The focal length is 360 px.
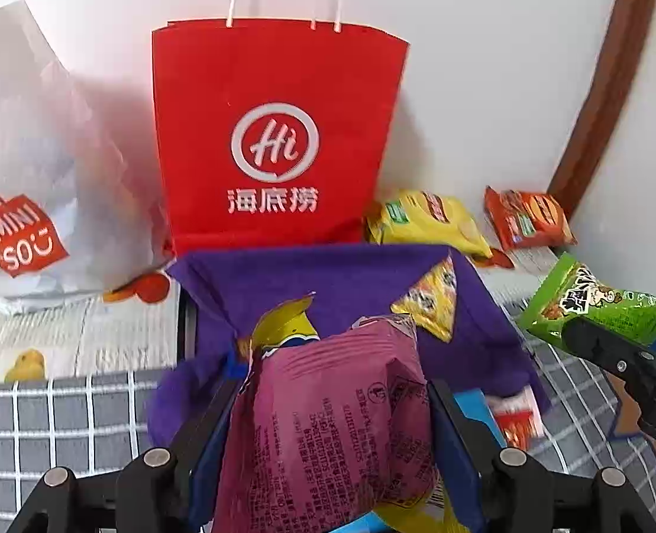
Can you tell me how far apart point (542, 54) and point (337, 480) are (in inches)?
24.75

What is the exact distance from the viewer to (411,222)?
46.8 centimetres

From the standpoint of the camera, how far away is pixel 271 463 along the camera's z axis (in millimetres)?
83

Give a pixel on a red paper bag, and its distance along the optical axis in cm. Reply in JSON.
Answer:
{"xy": [275, 142], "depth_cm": 33.6}

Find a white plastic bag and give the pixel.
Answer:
[15,166]

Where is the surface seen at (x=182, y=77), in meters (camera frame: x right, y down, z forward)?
(-0.124, -0.164, 0.264)

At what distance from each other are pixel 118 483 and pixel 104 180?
319 millimetres

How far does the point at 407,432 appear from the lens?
9.4cm

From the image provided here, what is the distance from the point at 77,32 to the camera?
10.38 inches

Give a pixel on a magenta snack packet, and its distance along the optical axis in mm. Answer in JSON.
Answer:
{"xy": [329, 439], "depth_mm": 85}

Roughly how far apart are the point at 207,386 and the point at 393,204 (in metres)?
0.33

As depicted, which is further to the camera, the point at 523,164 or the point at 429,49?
the point at 523,164

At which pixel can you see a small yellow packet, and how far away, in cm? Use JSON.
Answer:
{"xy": [429, 302], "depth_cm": 37.8}

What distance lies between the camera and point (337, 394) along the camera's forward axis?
0.09 m

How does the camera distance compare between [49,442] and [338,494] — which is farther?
[49,442]

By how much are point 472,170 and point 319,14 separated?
1.165 feet

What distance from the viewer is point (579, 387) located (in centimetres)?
34.3

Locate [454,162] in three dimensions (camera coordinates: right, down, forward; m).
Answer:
(0.202, -0.170, 0.545)

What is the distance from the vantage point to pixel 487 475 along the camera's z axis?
65 mm

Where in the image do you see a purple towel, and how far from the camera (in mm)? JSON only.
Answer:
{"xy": [340, 285], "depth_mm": 414}

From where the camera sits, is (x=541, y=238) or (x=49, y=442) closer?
(x=49, y=442)

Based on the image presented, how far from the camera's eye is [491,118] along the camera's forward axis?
19.85 inches
